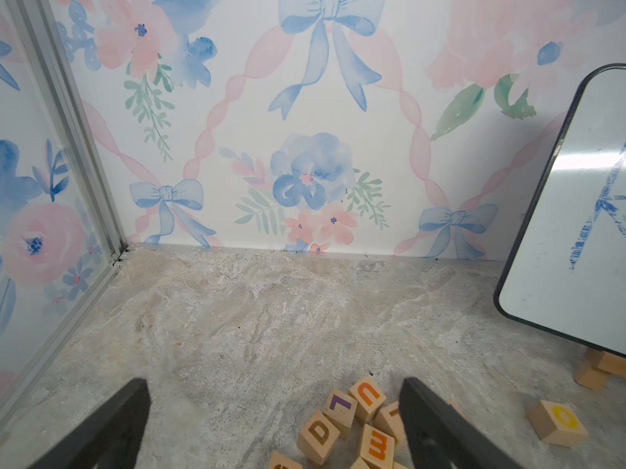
How far laterally do the gripper fingers have to travel to be aligned with the wooden block located at (556, 424)? Report lengths in centimeters. Use signs: + is right.
29.5
Side offset from my fingertips to the white board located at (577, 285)? Report lengths in centimeters. Use signs: + is right.
37.5
Along the gripper's pointing direction, how far is the fingertip plane from the light-wood letter block located at (371, 398)? Report lengths in centimeters.
12.1
Quick one: in the hand's frame, is the light-wood letter block located at (371, 398) up or down from the tool line, and how far? Report lengths in centimeters. Positive means down.
18.7
By how much should the gripper move forward to bring its tips level with the white board? Report lengths in centimeters.
20.4
With 17 centimetres more along my pointing direction, would I still be short of the wooden block located at (556, 424)?
no
